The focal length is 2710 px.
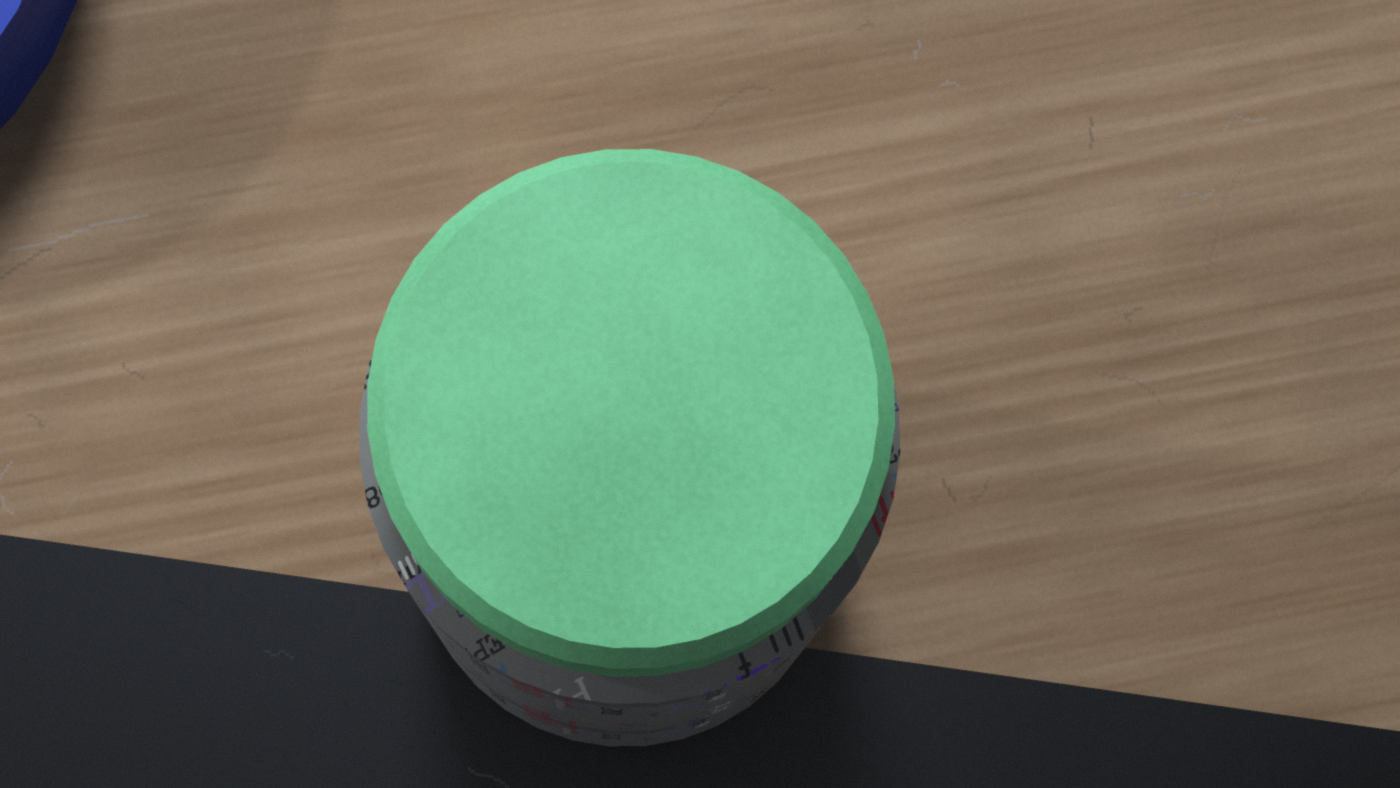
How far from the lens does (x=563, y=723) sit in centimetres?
35.8

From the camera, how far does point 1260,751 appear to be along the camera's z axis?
1.318ft

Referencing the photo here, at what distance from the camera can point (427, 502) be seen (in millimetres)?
287

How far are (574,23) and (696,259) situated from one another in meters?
0.135

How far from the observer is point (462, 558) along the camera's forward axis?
0.938ft

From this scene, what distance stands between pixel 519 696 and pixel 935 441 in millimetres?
99

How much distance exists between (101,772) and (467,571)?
0.433 feet

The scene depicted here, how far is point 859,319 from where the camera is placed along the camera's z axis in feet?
0.958

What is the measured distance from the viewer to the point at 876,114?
41.8cm

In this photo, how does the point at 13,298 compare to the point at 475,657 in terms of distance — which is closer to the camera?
the point at 475,657

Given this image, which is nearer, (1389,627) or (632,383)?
(632,383)

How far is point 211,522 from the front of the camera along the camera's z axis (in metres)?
0.403

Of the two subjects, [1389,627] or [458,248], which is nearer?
[458,248]

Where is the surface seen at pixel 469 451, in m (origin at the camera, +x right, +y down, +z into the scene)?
(-0.024, 0.006, 0.288)

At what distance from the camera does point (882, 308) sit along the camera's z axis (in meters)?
0.412

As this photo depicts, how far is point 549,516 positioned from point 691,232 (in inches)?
1.36

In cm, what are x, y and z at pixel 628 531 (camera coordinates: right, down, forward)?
(-0.8, 1.5, 28.7)

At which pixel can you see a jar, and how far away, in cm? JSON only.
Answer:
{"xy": [629, 441], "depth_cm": 28.9}
